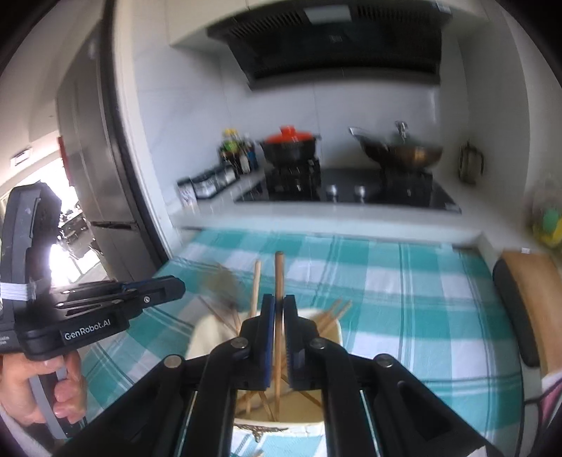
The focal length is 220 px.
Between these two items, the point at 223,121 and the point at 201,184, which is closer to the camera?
the point at 201,184

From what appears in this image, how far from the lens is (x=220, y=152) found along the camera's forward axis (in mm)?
1006

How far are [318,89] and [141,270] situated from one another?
1306 millimetres

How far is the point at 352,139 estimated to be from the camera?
90.3cm

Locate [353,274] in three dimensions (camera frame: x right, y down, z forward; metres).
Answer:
(0.164, 0.066, 0.441)

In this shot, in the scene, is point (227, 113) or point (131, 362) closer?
point (131, 362)

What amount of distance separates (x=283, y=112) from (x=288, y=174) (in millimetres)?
419

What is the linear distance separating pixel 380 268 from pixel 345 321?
0.17m

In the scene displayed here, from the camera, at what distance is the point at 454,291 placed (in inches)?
12.94

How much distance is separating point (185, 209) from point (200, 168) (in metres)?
0.23

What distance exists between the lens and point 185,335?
0.36 m

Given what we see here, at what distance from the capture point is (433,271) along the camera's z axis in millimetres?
390

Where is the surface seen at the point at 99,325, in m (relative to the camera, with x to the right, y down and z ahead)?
(-0.113, 0.052, 0.095)

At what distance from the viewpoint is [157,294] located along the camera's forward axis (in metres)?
0.15

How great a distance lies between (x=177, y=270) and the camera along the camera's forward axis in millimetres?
549

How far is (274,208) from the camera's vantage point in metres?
0.65

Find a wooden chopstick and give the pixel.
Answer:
(279,277)

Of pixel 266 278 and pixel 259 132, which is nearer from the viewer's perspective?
pixel 266 278
